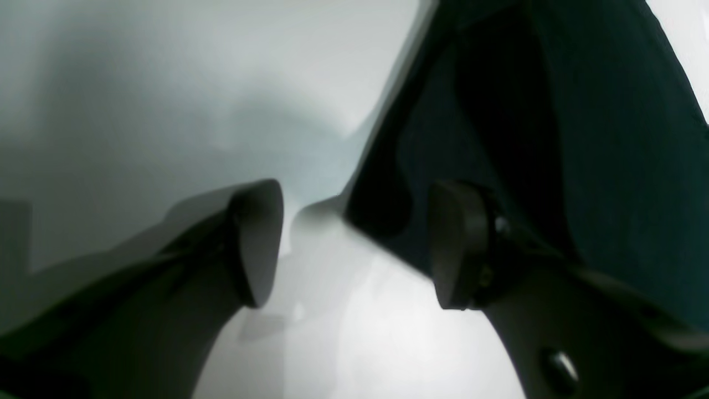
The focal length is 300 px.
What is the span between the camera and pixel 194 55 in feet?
0.36

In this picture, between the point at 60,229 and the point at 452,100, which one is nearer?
the point at 60,229

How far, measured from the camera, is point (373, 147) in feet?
0.46

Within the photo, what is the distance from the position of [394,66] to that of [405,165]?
47mm

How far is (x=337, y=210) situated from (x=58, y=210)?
0.10m

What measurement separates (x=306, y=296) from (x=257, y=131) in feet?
0.24

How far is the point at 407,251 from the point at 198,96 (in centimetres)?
11.1

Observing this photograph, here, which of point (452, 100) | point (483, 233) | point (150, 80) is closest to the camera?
point (483, 233)

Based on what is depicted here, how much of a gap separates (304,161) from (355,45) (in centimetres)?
5.8

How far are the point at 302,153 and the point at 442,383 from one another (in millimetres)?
136

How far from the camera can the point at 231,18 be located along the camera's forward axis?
4.50 inches

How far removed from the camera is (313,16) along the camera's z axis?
0.413 ft

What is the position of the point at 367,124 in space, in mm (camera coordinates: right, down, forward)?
(3, -36, 139)

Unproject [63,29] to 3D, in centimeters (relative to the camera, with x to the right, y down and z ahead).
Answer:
(-9.5, -5.6, 9.4)

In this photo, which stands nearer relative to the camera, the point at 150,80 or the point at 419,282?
the point at 150,80

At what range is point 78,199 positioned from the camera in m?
0.10

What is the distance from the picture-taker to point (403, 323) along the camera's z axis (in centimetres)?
14.8

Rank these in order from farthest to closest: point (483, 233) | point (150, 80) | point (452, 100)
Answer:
point (452, 100)
point (150, 80)
point (483, 233)

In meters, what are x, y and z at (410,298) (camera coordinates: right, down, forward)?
(0.025, 0.048, 0.150)

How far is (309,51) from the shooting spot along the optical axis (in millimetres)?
126

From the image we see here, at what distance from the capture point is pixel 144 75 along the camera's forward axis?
104 mm

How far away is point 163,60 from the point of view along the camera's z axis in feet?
0.35

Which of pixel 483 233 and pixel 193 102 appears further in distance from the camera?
pixel 193 102
